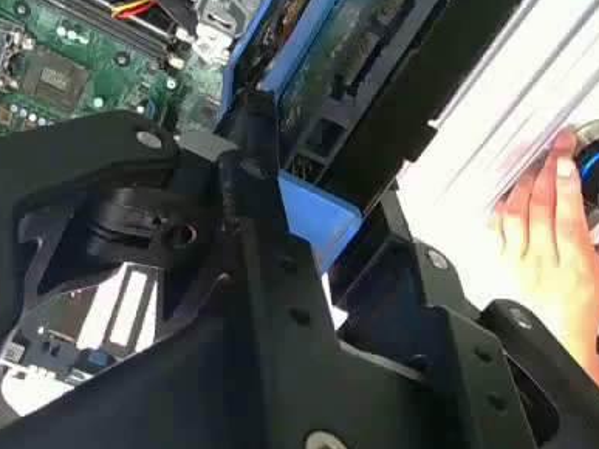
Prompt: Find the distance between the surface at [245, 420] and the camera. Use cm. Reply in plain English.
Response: It's 6.8 cm away.

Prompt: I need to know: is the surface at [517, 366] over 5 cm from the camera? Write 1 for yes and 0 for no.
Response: 1

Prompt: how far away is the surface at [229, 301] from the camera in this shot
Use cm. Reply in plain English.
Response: The surface at [229, 301] sits about 8.5 cm away.

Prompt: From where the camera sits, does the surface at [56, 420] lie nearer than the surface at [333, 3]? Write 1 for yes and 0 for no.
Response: 1

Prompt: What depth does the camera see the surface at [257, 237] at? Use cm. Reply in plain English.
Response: Approximately 9.3 cm.

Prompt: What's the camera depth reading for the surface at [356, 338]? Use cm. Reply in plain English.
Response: 12.7 cm from the camera.

